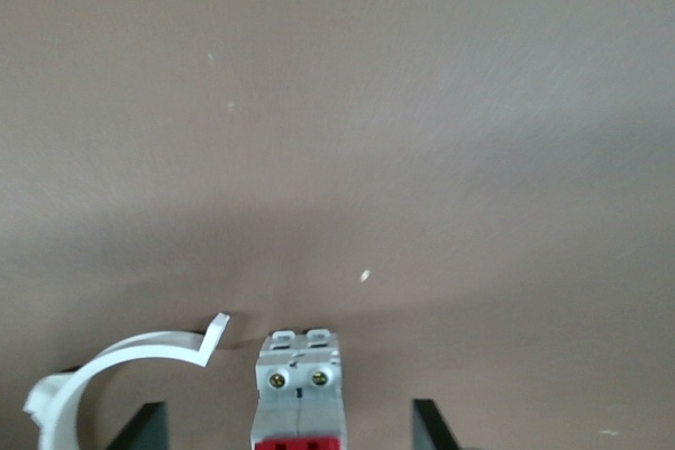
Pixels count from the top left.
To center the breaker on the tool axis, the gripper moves 0.4 centimeters right and 1.5 centimeters down.
